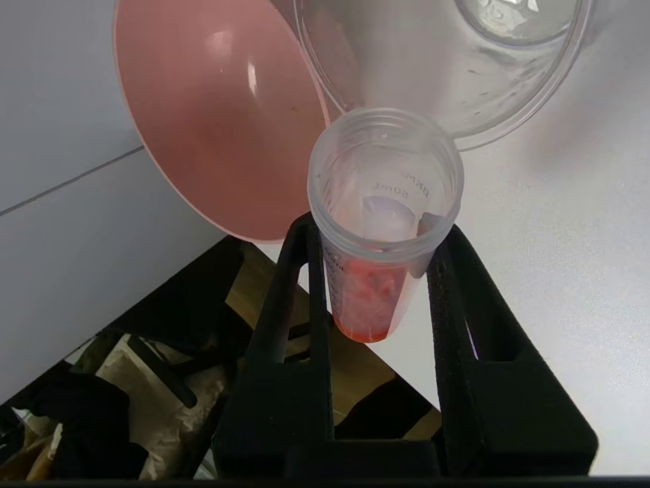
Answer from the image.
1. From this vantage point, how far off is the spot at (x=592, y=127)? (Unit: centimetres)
around 19.6 cm
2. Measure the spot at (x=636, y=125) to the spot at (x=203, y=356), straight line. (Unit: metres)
around 1.056 m
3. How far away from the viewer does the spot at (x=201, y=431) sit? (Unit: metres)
around 1.072 m
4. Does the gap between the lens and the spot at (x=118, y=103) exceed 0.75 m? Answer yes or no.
no
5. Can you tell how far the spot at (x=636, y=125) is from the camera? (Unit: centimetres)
around 18.6 cm
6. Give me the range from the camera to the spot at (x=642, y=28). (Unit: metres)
around 0.167 m
